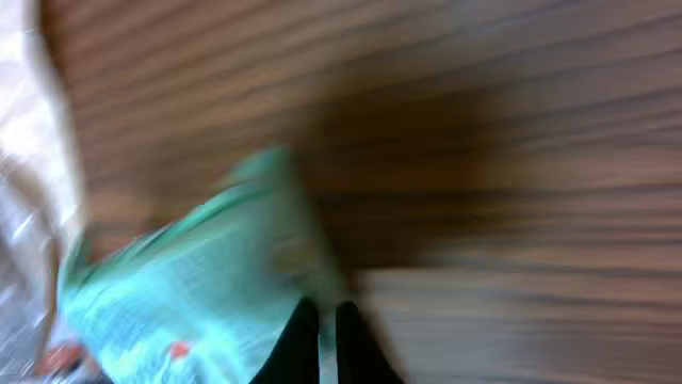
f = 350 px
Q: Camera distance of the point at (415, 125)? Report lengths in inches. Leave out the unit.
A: 3.8
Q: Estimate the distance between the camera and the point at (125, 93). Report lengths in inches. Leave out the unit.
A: 4.6
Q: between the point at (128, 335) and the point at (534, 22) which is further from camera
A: point at (128, 335)
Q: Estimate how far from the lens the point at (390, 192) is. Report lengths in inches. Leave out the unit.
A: 4.0
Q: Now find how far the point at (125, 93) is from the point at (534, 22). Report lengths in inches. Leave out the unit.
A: 4.9
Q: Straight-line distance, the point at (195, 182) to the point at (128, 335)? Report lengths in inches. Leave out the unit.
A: 2.2
